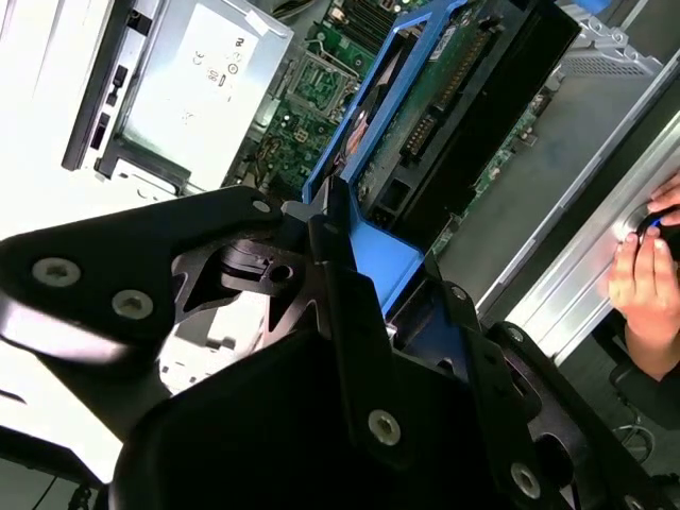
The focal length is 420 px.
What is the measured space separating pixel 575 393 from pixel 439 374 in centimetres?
4.3

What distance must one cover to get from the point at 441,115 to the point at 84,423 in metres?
0.115

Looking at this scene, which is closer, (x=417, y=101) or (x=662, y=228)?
(x=417, y=101)

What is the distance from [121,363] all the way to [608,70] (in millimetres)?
430

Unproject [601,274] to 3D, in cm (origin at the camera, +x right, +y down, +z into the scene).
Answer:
(34.5, 2.9, 54.6)

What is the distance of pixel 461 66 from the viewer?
0.123 meters

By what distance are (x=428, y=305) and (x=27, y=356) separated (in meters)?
0.098

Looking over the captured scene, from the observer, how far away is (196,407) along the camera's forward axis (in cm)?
6.2

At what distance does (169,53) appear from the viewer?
0.274 metres

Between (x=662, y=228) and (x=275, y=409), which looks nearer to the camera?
(x=275, y=409)

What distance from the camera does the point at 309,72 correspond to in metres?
0.403

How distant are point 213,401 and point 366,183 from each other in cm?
10.2

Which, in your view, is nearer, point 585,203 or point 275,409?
point 275,409

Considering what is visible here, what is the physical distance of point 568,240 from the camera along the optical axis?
329 millimetres

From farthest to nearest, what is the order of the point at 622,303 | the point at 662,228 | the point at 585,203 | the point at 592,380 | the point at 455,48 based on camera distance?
the point at 592,380 → the point at 622,303 → the point at 662,228 → the point at 585,203 → the point at 455,48

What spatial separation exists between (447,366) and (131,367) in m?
0.071

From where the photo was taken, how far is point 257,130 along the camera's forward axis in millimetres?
431

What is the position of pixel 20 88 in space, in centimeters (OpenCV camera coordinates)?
(-32.3, -16.7, 42.2)

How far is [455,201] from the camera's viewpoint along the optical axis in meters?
0.132

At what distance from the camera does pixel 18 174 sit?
1.499 ft

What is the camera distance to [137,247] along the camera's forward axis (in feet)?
0.259

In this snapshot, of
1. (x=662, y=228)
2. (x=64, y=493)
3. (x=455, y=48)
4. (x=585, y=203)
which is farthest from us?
(x=64, y=493)

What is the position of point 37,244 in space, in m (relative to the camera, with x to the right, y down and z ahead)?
(-0.050, -0.001, 0.069)
